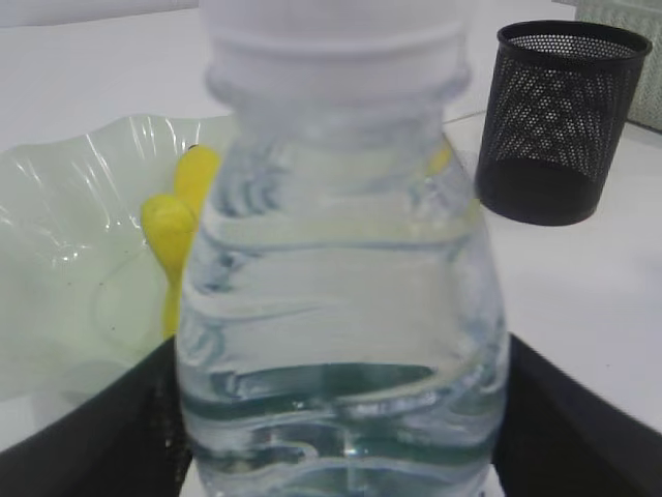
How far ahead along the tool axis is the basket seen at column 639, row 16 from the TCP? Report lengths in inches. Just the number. 13.3
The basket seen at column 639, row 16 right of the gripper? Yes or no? Yes
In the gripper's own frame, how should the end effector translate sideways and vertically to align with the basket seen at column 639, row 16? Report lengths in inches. right: 9.3, up: 3.4
